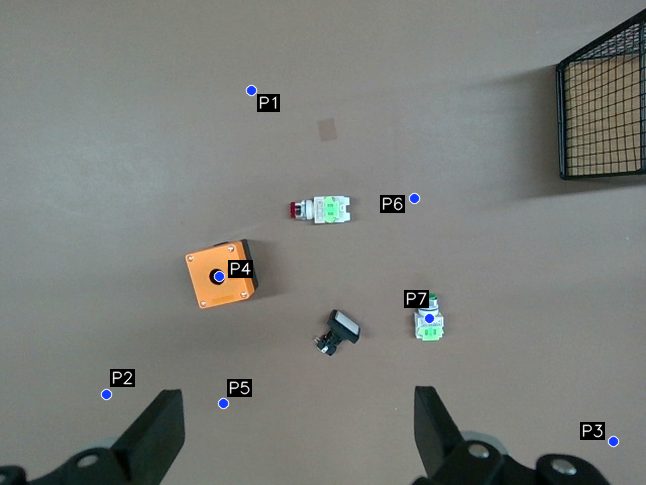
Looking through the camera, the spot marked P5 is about 61.6 cm away.
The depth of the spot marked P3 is 59.7 cm.
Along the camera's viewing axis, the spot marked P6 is 55.8 cm out.
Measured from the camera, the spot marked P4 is 53.0 cm away.
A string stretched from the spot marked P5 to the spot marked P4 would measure 22.5 cm.
